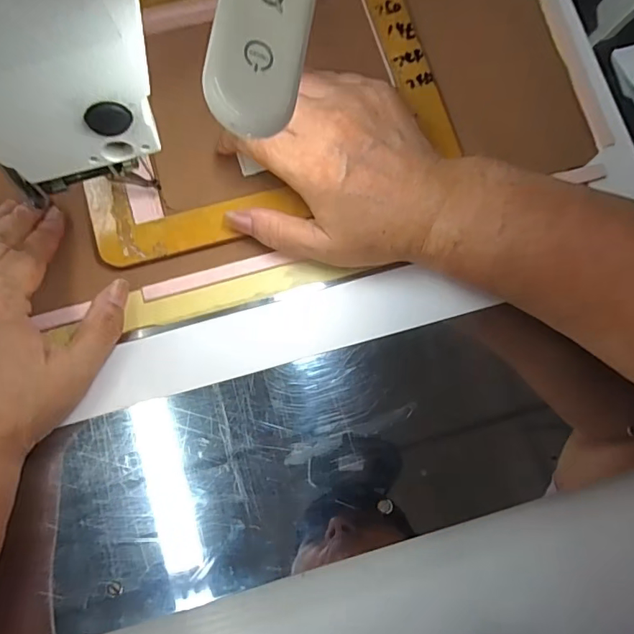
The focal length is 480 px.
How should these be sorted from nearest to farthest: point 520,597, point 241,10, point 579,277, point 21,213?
point 241,10 → point 579,277 → point 520,597 → point 21,213

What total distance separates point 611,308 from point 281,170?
18.3 centimetres

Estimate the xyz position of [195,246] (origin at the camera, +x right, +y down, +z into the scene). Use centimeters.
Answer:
(-7.5, -4.1, 31.5)

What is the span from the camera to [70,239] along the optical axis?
1.054ft

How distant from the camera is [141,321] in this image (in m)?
0.30

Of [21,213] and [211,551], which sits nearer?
[211,551]

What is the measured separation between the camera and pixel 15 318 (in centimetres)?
26.3

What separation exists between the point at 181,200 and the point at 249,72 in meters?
0.18

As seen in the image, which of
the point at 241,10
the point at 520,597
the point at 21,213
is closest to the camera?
the point at 241,10

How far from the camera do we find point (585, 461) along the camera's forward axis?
0.34 m

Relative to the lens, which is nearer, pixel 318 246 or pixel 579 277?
pixel 579 277

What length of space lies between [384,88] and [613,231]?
0.14m

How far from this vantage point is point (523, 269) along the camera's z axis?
25.4 centimetres

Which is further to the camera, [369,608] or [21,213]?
[21,213]

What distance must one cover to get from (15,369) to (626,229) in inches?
12.34

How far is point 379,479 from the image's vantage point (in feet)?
1.95

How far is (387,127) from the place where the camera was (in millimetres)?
275

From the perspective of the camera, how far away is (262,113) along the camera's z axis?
0.538ft

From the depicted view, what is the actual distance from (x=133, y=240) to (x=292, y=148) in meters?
0.12

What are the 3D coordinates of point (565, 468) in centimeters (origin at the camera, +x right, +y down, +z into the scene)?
(19.9, 12.2, 36.5)

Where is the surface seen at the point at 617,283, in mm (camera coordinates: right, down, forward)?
(145, -14, 231)

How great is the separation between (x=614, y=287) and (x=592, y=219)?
3.5cm

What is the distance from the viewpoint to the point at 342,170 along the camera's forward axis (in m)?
0.27
